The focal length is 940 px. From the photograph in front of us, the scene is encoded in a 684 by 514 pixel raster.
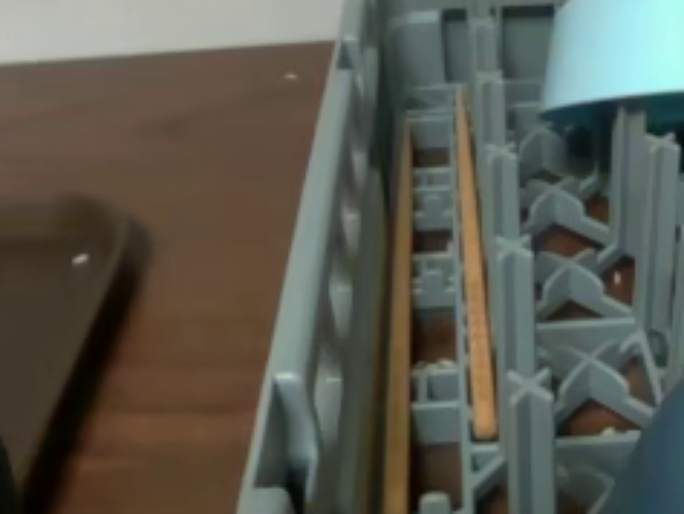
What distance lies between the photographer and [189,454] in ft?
1.105

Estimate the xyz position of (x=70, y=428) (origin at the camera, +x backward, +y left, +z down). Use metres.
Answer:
(-0.356, 0.093, 0.059)

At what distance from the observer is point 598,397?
304 mm

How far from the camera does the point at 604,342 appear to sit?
0.327 m

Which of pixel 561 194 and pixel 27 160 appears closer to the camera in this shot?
pixel 561 194

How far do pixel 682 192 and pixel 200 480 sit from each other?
0.642ft

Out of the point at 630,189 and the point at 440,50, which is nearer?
the point at 630,189

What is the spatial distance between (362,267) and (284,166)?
7.52 inches

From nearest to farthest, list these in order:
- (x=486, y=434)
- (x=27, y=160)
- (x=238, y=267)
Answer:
(x=486, y=434) < (x=238, y=267) < (x=27, y=160)

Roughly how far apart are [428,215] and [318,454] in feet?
0.669

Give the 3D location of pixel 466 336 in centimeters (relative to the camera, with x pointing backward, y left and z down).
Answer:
(-34.1, -4.6, 2.8)

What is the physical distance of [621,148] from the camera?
339 millimetres

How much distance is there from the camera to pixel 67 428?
356 millimetres

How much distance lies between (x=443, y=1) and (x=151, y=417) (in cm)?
25.3

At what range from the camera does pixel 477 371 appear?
0.320 metres

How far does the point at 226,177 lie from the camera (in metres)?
0.483

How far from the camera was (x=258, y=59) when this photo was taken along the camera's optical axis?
0.603 m

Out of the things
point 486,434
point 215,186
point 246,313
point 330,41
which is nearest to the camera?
point 486,434

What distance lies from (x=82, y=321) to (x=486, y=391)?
6.66 inches

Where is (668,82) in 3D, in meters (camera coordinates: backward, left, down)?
(-0.313, -0.115, -0.061)

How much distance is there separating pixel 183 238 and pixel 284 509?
26.9 cm

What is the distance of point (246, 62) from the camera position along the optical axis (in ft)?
1.968

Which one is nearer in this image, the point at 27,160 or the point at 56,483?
the point at 56,483
